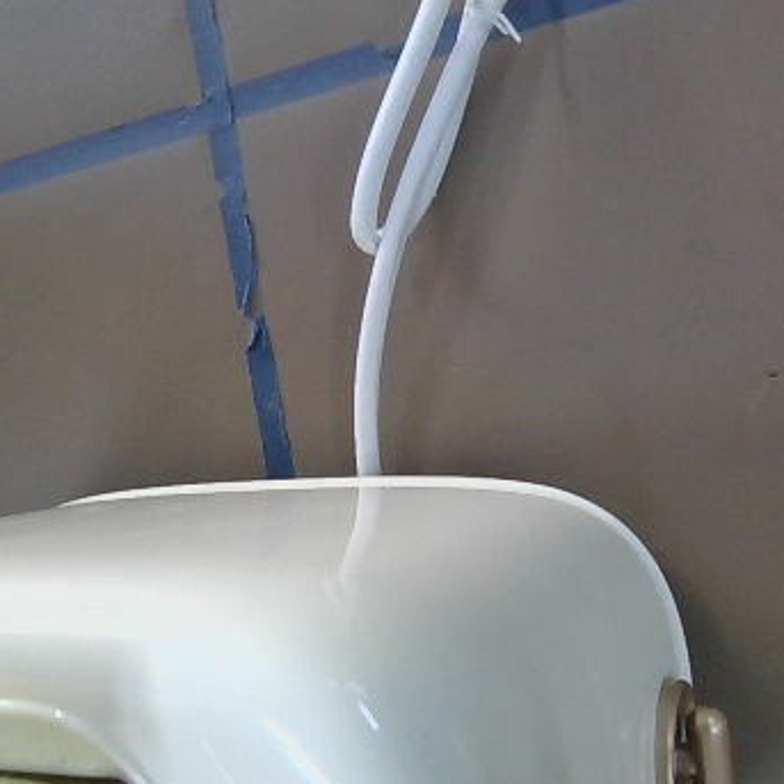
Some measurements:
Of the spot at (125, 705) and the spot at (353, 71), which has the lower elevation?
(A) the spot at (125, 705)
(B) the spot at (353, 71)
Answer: (B) the spot at (353, 71)
